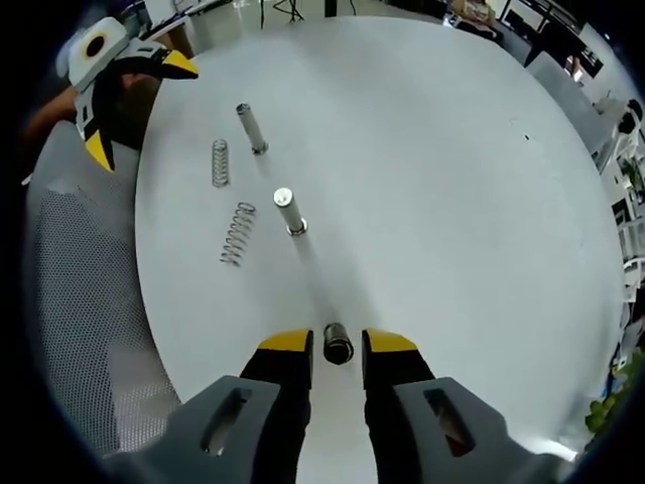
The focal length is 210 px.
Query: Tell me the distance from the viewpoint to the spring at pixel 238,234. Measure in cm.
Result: 16.9 cm.
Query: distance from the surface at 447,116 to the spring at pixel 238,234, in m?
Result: 0.278 m.
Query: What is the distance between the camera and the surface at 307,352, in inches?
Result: 3.3 in.
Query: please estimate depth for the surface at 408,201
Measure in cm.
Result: 17.7 cm.
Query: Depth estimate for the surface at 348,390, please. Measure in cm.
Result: 13.5 cm.
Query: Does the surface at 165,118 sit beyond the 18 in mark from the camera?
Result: No.
